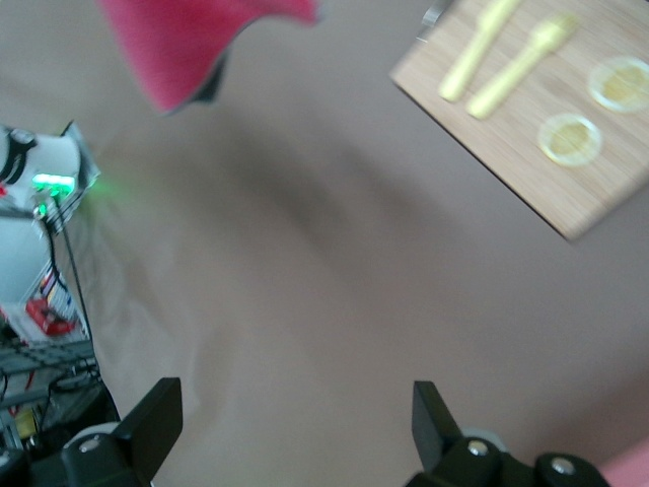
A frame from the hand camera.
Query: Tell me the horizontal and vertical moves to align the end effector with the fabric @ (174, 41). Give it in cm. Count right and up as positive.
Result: [-11.0, 20.6]
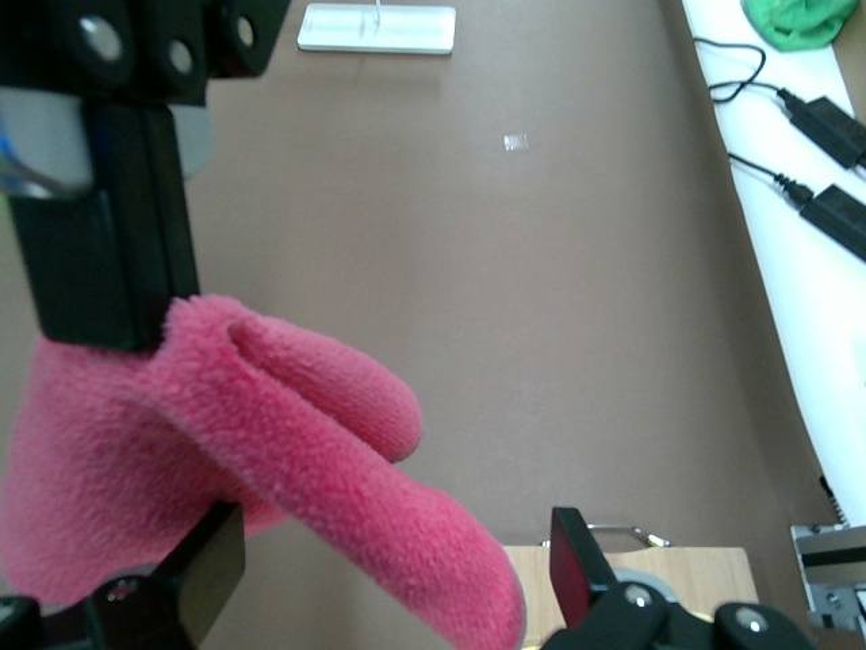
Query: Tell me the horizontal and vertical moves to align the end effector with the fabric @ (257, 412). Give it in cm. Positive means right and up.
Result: [-2.7, 4.8]
